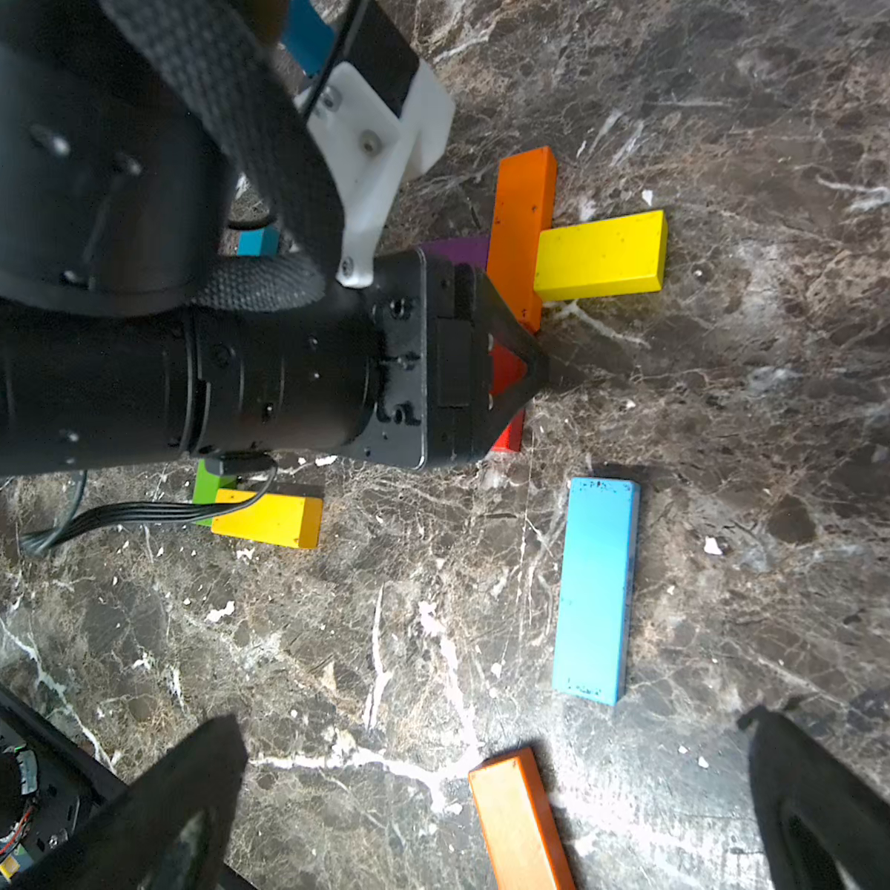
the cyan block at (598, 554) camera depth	21 cm.
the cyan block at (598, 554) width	3 cm.
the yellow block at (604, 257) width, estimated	3 cm.
